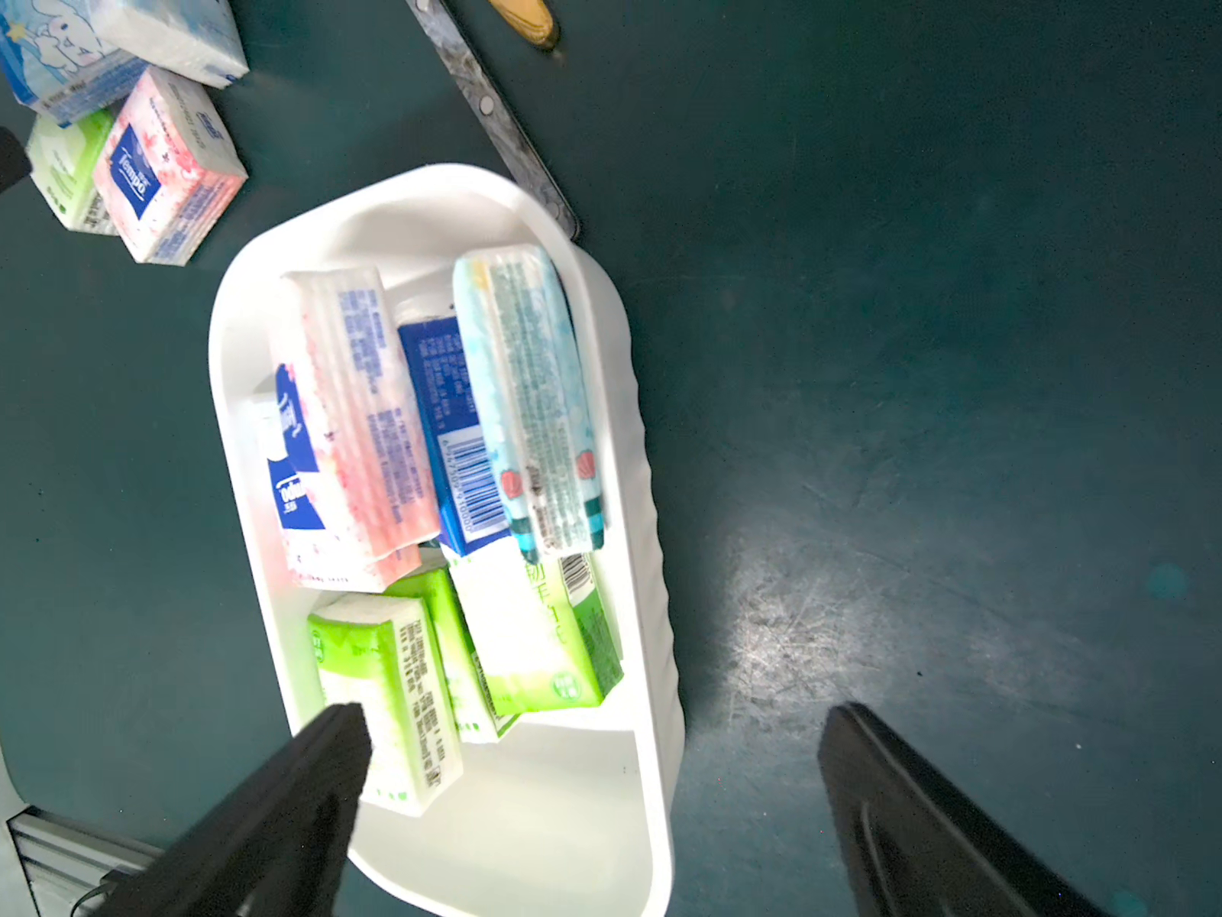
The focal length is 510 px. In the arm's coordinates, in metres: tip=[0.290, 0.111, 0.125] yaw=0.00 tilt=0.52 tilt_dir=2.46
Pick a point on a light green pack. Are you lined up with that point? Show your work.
Light green pack: pixel (534, 606)
Spot straight below the gripper: (716, 547)
Gap right in the picture ≈ -0.061 m
Gap up in the picture ≈ -0.020 m
Picture right, in the arm's axes = (cos(yaw), sin(yaw)) = (cos(0.00), sin(0.00)) = (1.000, 0.000)
Picture up, in the arm's axes = (-sin(yaw), cos(yaw)) = (0.000, 1.000)
Move = gap right × picture right + gap up × picture up = -0.061 × (1.000, 0.000) + (-0.020) × (0.000, 1.000) = (-0.061, -0.020) m
Target = tip + move = (0.290, 0.111) + (-0.061, -0.020) = (0.229, 0.091) m
Distance to move = √((-0.061)² + (-0.020)²) = 0.064 m
Lined up (within 0.02 m)? 0.064 ≥ 0.02, so no
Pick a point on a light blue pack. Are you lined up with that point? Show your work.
Light blue pack: pixel (66, 71)
Spot straight below the gripper: (716, 547)
Gap right in the picture ≈ -0.301 m
Gap up in the picture ≈ 0.192 m
Picture right, in the arm's axes = (cos(yaw), sin(yaw)) = (cos(0.00), sin(0.00)) = (1.000, 0.000)
Picture up, in the arm's axes = (-sin(yaw), cos(yaw)) = (0.000, 1.000)
Move = gap right × picture right + gap up × picture up = -0.301 × (1.000, 0.000) + 0.192 × (0.000, 1.000) = (-0.301, 0.192) m
Target = tip + move = (0.290, 0.111) + (-0.301, 0.192) = (-0.011, 0.303) m
Distance to move = √((-0.301)² + 0.192²) = 0.357 m
Lined up (within 0.02 m)? 0.357 ≥ 0.02, so no
